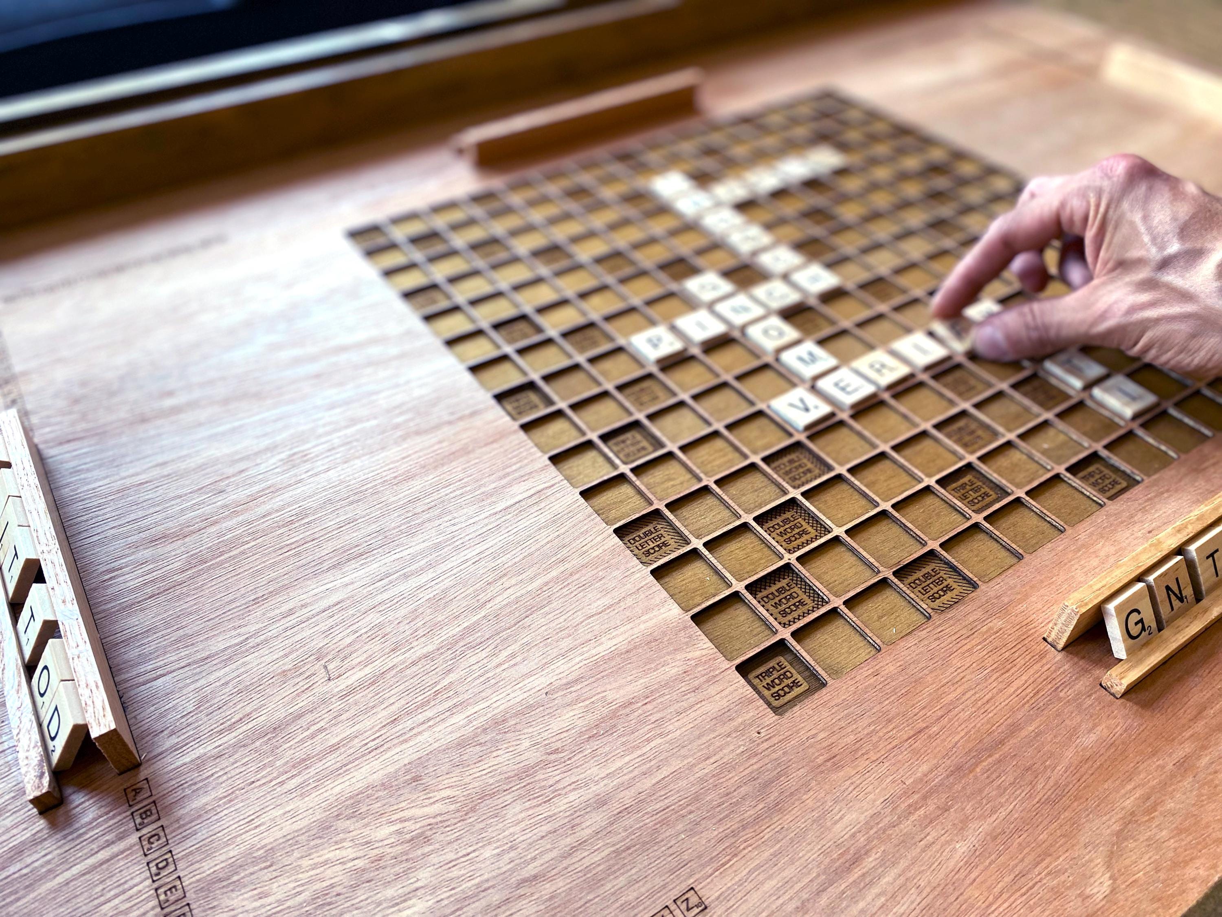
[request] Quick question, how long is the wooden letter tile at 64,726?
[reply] About 1.8 cm.
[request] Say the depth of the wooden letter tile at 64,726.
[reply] About 23.5 cm.
